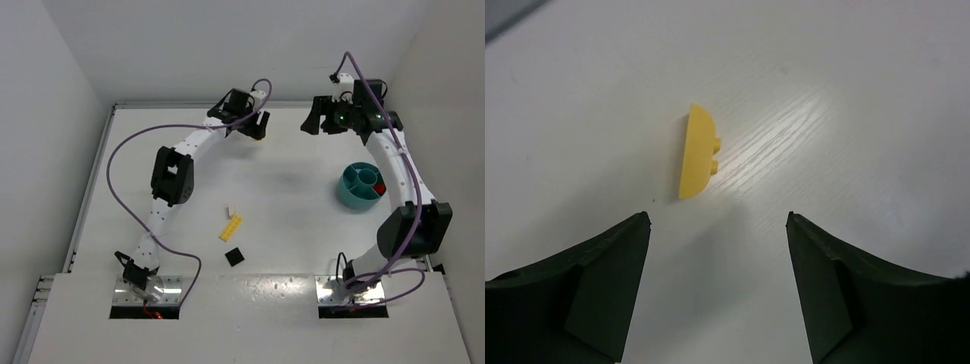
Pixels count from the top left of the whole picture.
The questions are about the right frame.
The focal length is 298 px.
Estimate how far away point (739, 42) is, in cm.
22.3
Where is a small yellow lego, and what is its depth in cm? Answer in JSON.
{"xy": [695, 151], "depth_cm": 18.8}
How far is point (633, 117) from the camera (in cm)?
21.4
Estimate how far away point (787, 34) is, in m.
0.23
